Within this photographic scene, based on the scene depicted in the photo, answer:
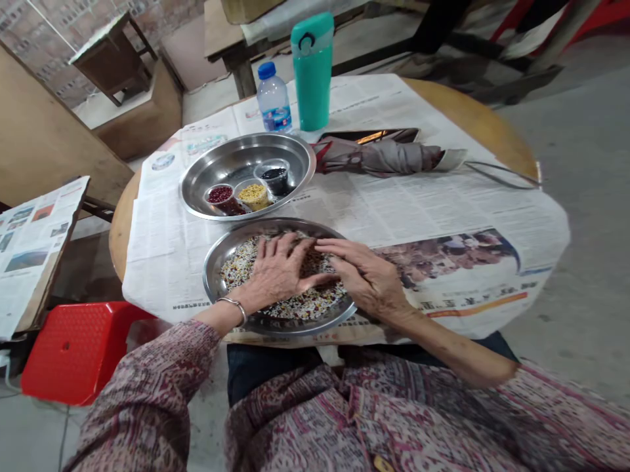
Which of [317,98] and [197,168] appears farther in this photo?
[317,98]

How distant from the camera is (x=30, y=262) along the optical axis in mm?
443

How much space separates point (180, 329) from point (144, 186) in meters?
0.575

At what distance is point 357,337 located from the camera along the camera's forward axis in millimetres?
343

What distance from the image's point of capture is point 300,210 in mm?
437

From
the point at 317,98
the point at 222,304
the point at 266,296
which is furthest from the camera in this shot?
the point at 317,98

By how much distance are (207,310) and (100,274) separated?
1.400 meters

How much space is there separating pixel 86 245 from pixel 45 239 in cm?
78.3

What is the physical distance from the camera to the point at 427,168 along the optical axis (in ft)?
1.473

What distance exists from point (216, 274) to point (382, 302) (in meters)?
0.238

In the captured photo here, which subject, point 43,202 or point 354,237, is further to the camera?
point 43,202

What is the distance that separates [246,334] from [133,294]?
10.91 inches

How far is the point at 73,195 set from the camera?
24.30 inches

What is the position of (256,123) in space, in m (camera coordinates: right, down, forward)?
(-0.151, -0.408, 0.578)

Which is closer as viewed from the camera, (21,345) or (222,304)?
(222,304)

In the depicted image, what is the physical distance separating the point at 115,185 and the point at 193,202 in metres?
1.264

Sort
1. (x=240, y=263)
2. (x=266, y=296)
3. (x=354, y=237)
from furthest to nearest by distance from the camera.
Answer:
(x=354, y=237)
(x=240, y=263)
(x=266, y=296)

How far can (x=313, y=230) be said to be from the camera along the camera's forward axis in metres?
0.419

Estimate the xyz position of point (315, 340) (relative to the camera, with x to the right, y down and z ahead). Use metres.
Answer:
(-0.001, 0.200, 0.329)

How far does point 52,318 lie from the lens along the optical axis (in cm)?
36.2

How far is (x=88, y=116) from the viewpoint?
1.234 metres

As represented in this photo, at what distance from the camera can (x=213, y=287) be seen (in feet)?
1.062

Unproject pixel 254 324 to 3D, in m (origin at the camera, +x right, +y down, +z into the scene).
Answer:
(-0.097, 0.205, 0.357)
